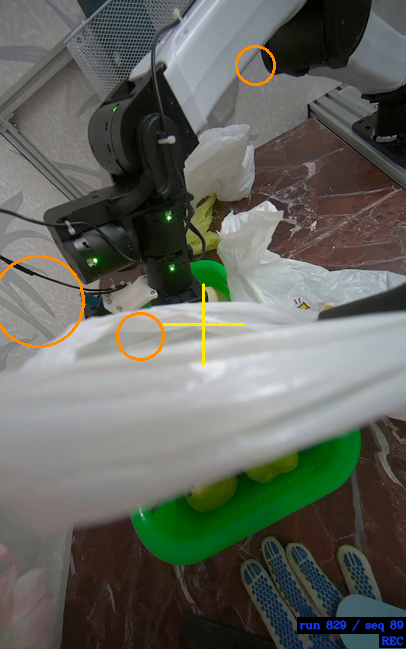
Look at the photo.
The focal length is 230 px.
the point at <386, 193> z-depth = 0.439 m
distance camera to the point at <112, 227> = 0.217 m
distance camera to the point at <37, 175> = 0.690 m
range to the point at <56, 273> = 0.617 m
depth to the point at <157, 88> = 0.182 m
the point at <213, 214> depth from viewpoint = 0.628 m
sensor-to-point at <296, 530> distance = 0.279 m
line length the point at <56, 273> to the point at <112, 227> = 0.495 m
